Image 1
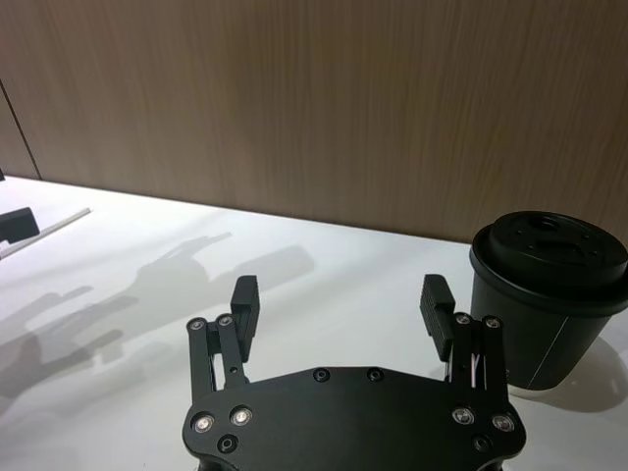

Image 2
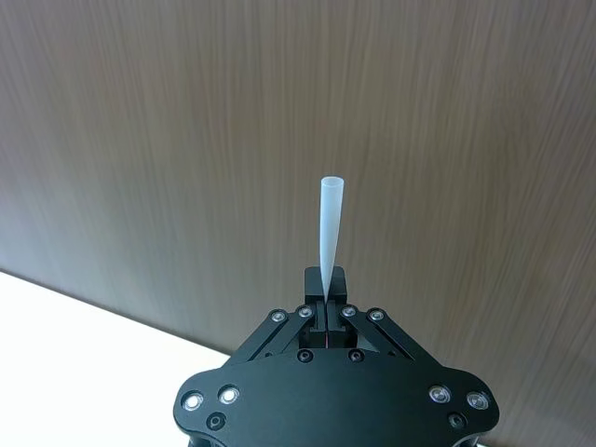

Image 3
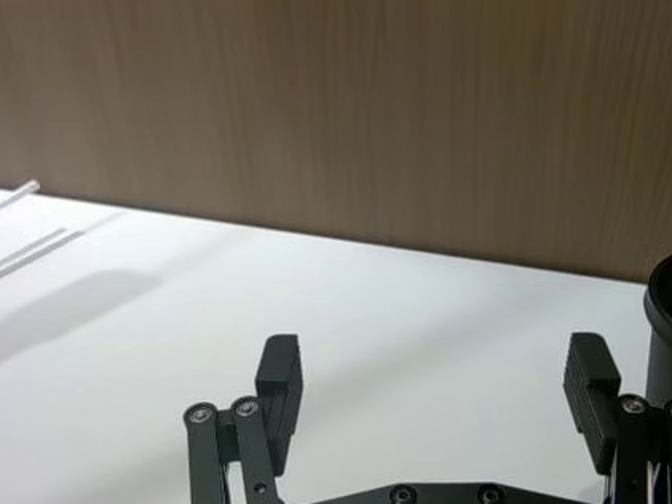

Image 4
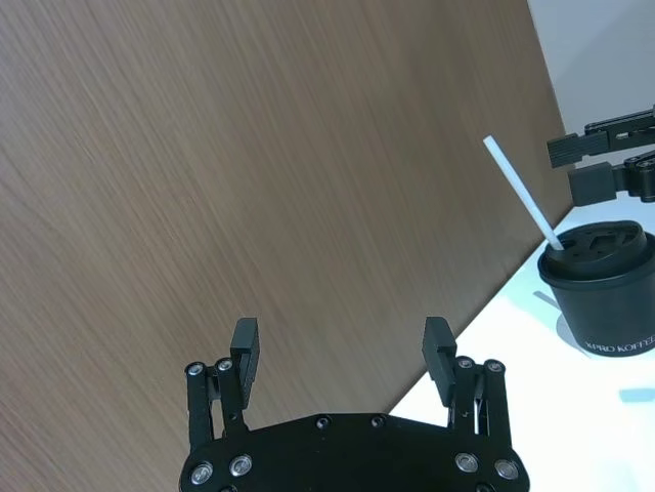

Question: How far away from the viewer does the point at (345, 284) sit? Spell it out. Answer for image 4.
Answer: Three hundred eighty-seven millimetres.

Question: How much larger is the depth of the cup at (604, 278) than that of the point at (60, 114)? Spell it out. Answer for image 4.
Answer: Forty-eight millimetres.

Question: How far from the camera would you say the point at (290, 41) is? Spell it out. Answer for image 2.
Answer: Two hundred forty-eight millimetres.

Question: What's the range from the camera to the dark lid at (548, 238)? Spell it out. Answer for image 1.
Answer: Two hundred nineteen millimetres.

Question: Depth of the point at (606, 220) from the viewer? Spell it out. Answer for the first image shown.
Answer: Three hundred fifty-five millimetres.

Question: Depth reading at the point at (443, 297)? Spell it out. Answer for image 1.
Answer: One hundred sixty-three millimetres.

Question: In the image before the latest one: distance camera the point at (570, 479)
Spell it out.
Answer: Two hundred eighty-two millimetres.

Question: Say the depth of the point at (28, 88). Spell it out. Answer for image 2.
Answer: Three hundred sixty-three millimetres.

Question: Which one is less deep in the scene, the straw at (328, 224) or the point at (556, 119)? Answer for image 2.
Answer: The straw at (328, 224).

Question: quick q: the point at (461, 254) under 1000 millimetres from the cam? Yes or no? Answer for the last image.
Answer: Yes.

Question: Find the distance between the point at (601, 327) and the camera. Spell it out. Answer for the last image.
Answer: Three hundred twenty-seven millimetres.

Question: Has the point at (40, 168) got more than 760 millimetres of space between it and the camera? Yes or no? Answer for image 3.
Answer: No.

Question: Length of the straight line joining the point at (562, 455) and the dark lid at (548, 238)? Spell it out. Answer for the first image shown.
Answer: One hundred thirty-four millimetres.

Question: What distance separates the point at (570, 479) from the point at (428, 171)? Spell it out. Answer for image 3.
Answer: Two hundred eighteen millimetres.

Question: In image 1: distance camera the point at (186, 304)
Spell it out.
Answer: Three hundred forty-six millimetres.

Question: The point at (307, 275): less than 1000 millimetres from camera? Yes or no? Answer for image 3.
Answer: Yes.

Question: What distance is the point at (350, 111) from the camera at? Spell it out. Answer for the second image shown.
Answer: Two hundred fifty-three millimetres.

